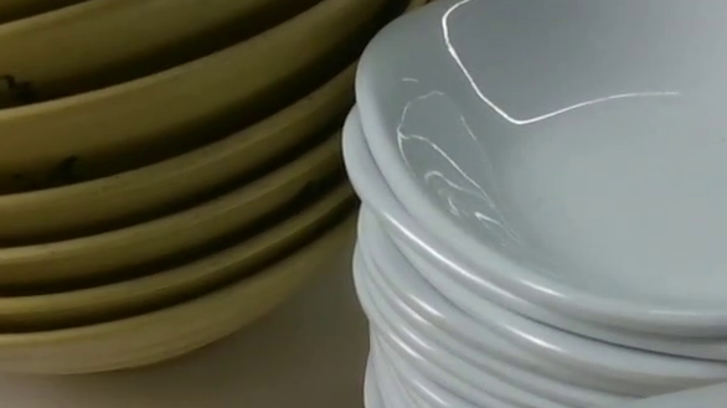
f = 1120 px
- depth from camera for the point at (548, 70)
Report lengths in mm. Number only.
= 274
- Which has the larger distance to the camera, the point at (5, 22) or the point at (148, 297)?
= point at (148, 297)
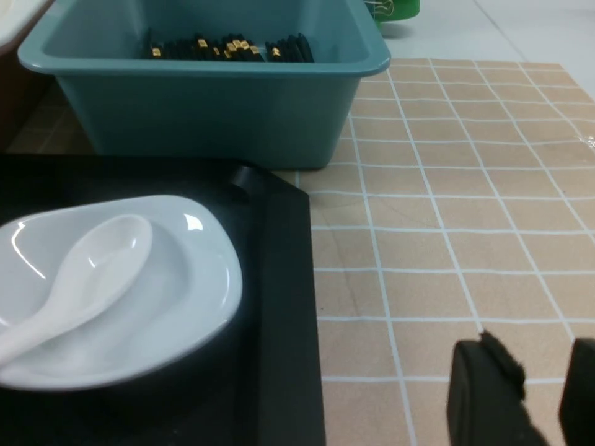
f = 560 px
- depth from camera for the point at (318, 378)
Report lengths in mm. Number only.
= 244
- Which has the larger distance to the camera, the point at (531, 201) or the point at (178, 368)?
= point at (531, 201)
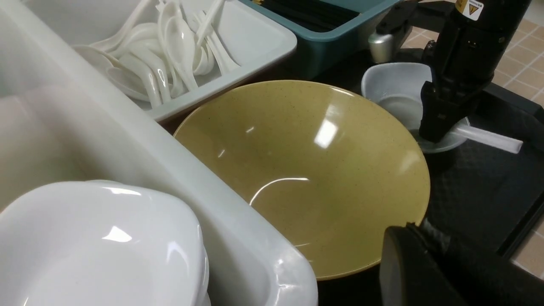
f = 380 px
- depth from camera for the point at (280, 97)
Report lengths in mm. Number only.
= 402
- Which has the larger distance to the camera, the point at (387, 124) or the point at (137, 144)?
= point at (387, 124)
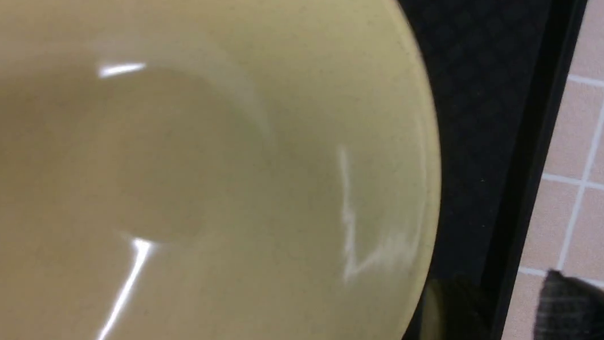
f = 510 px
- depth from camera for the point at (576, 251)
Report lengths in mm. Number only.
= 261
- Which has the larger distance to the camera, the point at (453, 290) or the point at (248, 168)?
= point at (248, 168)
